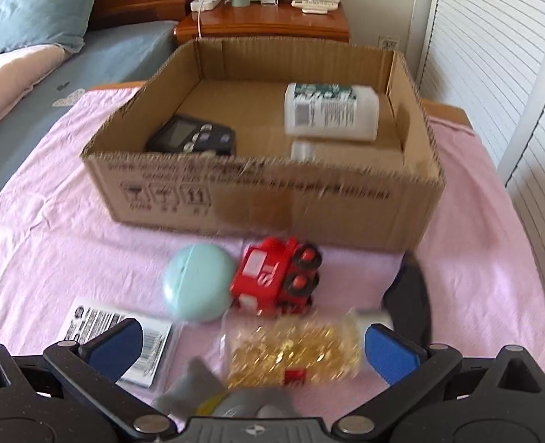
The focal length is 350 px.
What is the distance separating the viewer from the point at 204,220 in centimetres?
25.3

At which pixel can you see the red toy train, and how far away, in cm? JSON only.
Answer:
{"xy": [276, 281], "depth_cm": 20.9}

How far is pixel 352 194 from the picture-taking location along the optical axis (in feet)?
0.697

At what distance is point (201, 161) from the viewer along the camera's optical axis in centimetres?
21.0

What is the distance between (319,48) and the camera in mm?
370

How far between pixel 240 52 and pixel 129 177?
9.59 inches

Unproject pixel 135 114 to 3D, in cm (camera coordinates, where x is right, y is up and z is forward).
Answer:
(-12.1, 9.8, 28.4)

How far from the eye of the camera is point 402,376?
0.097 metres

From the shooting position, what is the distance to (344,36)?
799 mm

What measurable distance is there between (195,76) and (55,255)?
272 millimetres

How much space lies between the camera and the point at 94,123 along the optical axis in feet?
1.278

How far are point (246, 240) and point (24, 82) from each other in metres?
0.796

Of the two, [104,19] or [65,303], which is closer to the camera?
[65,303]

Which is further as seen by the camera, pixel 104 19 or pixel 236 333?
pixel 104 19

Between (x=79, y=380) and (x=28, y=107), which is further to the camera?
(x=28, y=107)

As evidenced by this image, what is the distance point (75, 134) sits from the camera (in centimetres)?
37.7

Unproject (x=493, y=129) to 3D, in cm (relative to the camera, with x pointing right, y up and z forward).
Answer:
(51.0, 21.8, 66.2)

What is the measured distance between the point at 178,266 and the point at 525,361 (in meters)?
0.205
